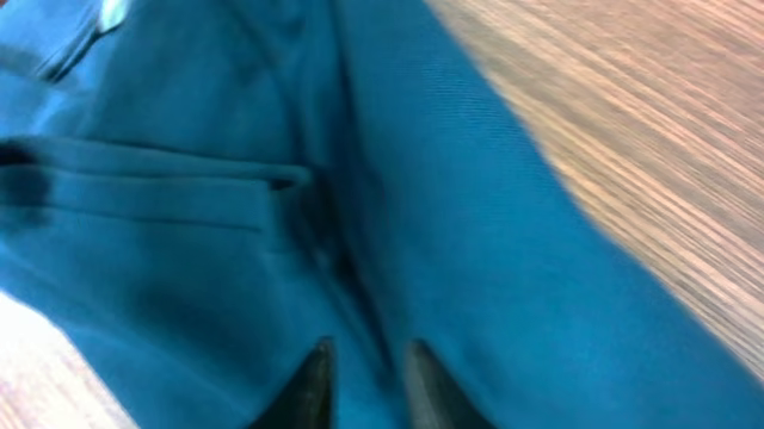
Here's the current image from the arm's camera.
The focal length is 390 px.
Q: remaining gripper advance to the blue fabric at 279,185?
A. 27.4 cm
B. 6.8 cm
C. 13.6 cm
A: B
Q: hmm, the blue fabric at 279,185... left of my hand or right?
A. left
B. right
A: A
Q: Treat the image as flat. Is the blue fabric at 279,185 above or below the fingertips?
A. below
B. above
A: B
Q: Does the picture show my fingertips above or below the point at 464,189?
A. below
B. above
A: A
